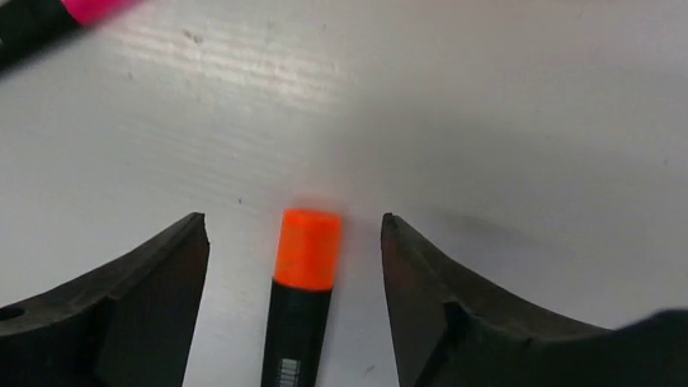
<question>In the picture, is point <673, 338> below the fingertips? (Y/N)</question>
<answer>Y</answer>
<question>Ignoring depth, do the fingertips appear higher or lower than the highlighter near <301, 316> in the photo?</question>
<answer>higher</answer>
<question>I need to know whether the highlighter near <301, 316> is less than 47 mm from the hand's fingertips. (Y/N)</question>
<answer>N</answer>
